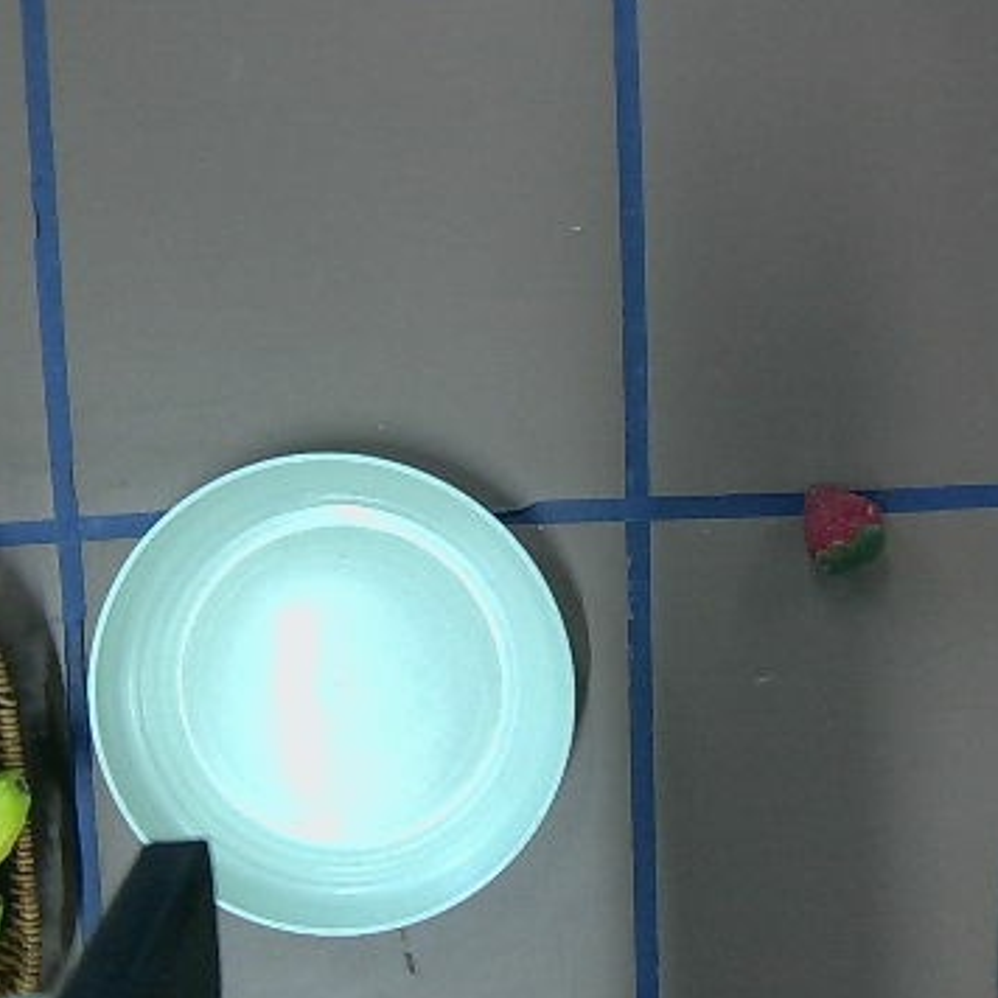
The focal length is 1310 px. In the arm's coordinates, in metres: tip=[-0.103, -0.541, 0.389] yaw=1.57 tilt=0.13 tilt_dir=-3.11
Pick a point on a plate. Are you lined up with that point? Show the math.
Plate: pixel (332, 691)
Spot straight below the gripper: (568, 568)
Error right in the image ≈ -0.099 m
Error up in the image ≈ -0.050 m
Image right, in the arm's axes = (cos(yaw), sin(yaw)) = (cos(1.57), sin(1.57)) = (0.001, 1.000)
Image up, in the arm's axes = (-sin(yaw), cos(yaw)) = (-1.000, 0.001)
Move = error right * image right + error up * image up = -0.099 * (0.001, 1.000) + (-0.050) * (-1.000, 0.001) = (0.050, -0.099) m
Target = tip + move = (-0.103, -0.541) + (0.050, -0.099) = (-0.053, -0.640) m
Distance to move = sqrt(0.050^2 + (-0.099)^2) = 0.111 m
Lined up (within 0.02 m)? 0.111 >= 0.02, so no
